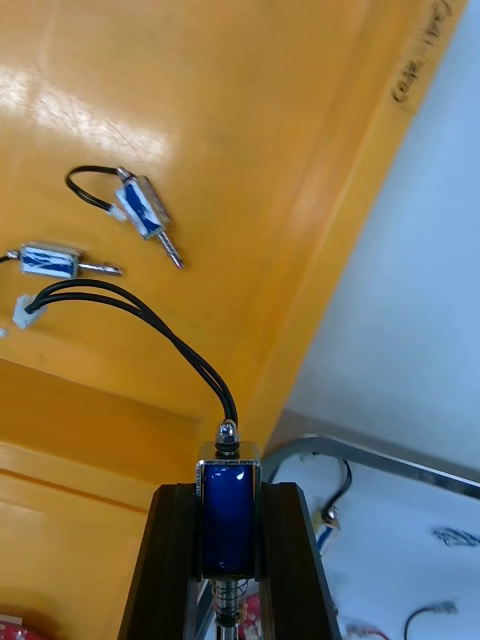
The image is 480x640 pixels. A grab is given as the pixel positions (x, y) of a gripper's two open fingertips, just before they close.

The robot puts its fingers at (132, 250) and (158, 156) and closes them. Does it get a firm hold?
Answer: No

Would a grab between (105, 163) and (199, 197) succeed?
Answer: No

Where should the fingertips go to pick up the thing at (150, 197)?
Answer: [[112, 222], [173, 186]]

